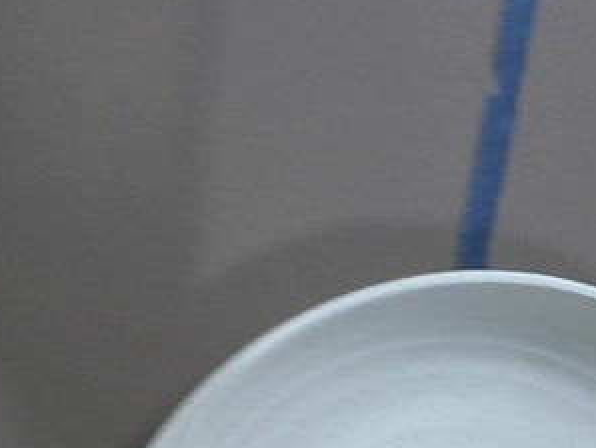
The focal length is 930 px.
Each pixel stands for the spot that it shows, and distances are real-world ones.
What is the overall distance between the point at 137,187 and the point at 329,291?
6.1 cm

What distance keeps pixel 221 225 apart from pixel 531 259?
88 millimetres

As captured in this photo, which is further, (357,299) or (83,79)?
(83,79)

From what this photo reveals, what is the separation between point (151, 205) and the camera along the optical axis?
25.7cm

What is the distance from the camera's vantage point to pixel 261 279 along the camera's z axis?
259 millimetres

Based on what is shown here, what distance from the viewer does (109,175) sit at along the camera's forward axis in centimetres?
25.6

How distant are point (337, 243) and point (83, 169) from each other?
0.074 meters

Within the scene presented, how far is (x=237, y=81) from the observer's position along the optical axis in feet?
0.863

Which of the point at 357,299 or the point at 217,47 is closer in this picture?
the point at 357,299

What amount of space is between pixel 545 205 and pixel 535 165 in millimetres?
12

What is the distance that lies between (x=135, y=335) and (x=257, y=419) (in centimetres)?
4.1

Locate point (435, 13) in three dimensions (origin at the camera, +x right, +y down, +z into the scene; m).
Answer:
(0.039, -0.060, 0.273)

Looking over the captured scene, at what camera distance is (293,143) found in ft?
0.866

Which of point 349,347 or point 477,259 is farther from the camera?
point 477,259

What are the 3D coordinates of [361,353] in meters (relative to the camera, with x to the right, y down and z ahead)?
(0.016, 0.034, 0.250)

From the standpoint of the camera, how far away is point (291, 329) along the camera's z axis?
229 mm

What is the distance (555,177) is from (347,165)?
6.0cm

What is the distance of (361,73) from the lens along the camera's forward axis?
0.269 metres

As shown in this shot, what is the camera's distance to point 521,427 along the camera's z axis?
26.3 cm

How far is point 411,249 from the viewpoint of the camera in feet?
0.874

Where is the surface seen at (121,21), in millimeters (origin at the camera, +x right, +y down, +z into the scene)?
(-50, -57, 259)
